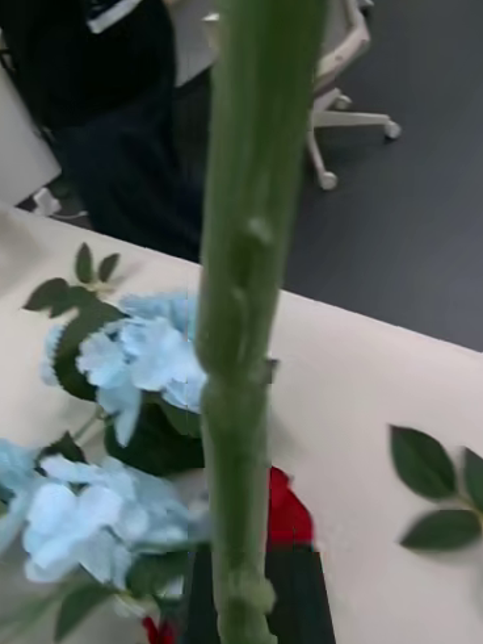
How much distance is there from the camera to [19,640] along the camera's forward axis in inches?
16.21

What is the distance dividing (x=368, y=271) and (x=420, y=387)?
3.810 ft

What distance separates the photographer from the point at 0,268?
2.623 ft

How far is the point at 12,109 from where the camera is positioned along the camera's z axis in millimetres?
2409

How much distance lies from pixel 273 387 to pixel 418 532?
0.185 metres

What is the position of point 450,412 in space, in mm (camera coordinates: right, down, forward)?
(179, 77, 443)

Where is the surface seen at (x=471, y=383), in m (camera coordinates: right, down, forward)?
(0.203, 0.054, 0.455)

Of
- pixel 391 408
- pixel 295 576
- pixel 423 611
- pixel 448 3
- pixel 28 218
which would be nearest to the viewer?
pixel 295 576

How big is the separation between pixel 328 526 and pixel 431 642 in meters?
0.100

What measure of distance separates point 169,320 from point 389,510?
0.761 ft

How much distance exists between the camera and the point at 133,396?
0.416 metres

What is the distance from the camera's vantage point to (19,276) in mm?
771

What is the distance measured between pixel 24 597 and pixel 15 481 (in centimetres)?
10.0

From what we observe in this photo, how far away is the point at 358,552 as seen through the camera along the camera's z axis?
1.276 feet

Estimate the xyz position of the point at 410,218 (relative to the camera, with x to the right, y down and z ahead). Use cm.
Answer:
(55.9, -34.3, 169.4)

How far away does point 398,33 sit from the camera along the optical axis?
8.911ft

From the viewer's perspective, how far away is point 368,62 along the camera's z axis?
2.571 metres

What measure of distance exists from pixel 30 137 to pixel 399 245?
1915 mm

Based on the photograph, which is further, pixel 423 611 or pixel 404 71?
pixel 404 71

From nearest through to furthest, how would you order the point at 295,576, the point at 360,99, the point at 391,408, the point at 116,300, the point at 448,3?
1. the point at 295,576
2. the point at 391,408
3. the point at 116,300
4. the point at 360,99
5. the point at 448,3

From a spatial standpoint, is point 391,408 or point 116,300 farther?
point 116,300

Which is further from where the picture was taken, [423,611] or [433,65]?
[433,65]

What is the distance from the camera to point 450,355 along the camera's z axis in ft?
1.569
